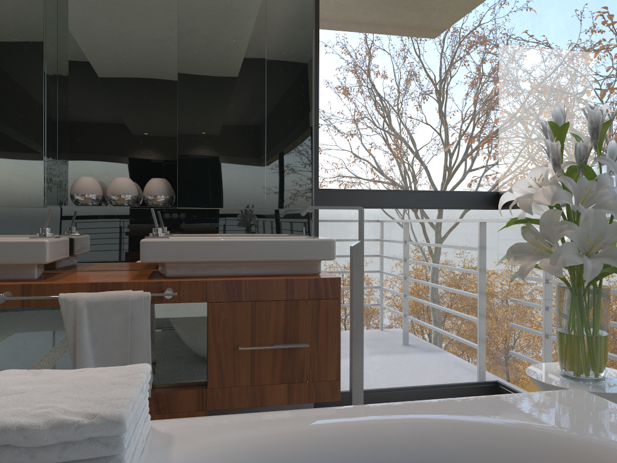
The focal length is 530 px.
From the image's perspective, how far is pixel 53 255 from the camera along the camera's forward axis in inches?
77.9

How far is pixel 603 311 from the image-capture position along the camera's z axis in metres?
1.47

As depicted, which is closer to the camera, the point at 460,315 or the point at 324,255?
the point at 324,255

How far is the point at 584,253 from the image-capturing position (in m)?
1.46

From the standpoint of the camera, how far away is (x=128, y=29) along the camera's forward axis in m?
2.55

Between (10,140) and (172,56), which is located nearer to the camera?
(10,140)

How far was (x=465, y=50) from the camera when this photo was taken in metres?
22.4

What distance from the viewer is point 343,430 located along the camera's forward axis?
1083mm

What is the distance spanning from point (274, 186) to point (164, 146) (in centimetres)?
59

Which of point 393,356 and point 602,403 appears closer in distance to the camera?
point 602,403

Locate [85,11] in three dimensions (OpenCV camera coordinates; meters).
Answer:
(-1.05, -1.00, 2.50)

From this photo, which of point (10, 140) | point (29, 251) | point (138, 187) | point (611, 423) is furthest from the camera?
point (138, 187)

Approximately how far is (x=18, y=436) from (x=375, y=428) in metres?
0.66

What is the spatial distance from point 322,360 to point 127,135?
141 centimetres

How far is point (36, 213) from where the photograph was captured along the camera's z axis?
226 centimetres

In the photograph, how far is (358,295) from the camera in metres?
2.28

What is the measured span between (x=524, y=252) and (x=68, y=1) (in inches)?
89.7

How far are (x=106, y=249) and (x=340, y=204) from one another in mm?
1079

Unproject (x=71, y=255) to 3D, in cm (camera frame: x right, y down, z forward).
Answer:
(-102, 13, 229)

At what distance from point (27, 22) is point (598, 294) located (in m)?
2.36

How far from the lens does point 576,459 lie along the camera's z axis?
1000 millimetres

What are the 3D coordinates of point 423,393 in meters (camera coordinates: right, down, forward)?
(0.57, 0.84, 2.67)

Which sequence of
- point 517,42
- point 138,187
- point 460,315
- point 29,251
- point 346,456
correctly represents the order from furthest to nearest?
point 460,315 → point 517,42 → point 138,187 → point 29,251 → point 346,456
